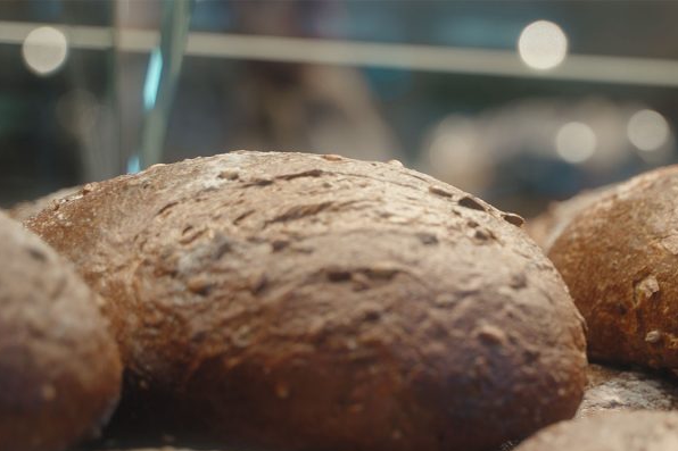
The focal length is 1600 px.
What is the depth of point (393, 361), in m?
0.431
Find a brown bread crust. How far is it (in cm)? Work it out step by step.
Position in the image: (328, 307)
Edge pixels: (30, 223), (584, 372)
Span in the image = sqrt((584 - 30)**2 + (372 - 223)**2) = 574 px
Physical span ~ 16.0 cm
Distance = focal length * physical span / span in the image = 1600 * 16.0 / 574 = 44.6 cm
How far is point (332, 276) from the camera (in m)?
0.439
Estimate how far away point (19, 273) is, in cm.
40.7
